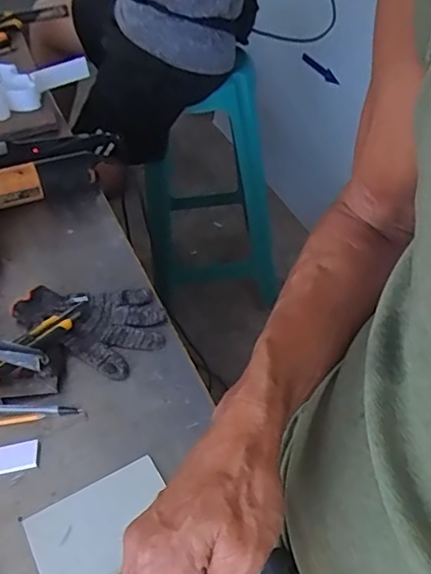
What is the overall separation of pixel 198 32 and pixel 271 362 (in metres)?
1.02

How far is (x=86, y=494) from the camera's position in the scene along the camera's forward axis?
1.791 feet

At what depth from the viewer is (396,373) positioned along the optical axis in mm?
312

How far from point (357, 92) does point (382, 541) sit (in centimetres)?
190.4

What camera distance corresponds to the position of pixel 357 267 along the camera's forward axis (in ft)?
1.32

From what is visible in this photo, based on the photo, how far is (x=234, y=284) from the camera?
5.697 ft

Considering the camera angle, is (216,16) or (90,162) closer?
(90,162)

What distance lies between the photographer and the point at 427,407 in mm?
287

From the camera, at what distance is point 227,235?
2.04 m

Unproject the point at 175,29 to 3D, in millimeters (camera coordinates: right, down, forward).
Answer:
(-81, -514, 1159)

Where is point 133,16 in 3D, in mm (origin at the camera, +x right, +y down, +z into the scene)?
(-173, -564, 1209)

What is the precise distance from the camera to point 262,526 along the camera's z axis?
265 millimetres

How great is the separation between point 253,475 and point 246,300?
1.48 metres

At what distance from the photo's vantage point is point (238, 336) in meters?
1.73

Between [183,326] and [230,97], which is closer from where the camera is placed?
[230,97]

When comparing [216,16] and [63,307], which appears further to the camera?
[216,16]

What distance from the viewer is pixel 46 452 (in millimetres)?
585

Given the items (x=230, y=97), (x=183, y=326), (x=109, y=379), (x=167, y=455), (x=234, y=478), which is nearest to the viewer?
(x=234, y=478)

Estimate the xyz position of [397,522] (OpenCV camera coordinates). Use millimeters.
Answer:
(85, 111, 258)

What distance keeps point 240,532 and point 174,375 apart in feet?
1.29

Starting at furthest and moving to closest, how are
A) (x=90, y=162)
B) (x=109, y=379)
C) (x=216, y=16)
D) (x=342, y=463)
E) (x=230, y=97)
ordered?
(x=230, y=97), (x=216, y=16), (x=90, y=162), (x=109, y=379), (x=342, y=463)

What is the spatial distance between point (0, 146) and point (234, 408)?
2.548 ft

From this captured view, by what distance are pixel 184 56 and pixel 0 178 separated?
528 mm
